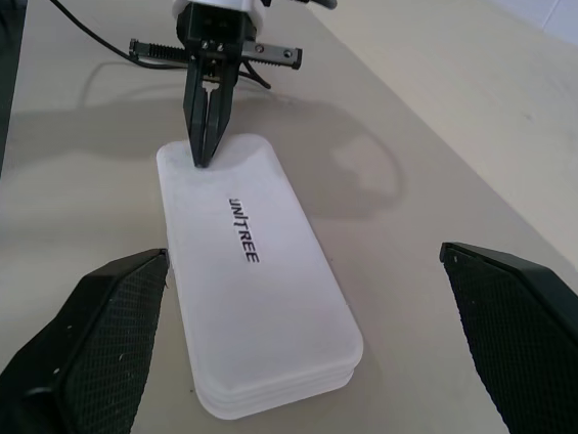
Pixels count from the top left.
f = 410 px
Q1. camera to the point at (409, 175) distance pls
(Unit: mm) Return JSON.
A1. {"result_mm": 341}

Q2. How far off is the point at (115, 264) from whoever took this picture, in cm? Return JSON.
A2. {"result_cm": 8.3}

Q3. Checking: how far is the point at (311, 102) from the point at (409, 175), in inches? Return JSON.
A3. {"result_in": 4.8}

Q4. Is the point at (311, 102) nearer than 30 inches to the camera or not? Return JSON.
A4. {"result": true}

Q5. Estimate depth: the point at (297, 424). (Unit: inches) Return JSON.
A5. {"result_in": 7.7}

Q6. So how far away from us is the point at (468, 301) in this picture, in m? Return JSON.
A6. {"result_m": 0.091}

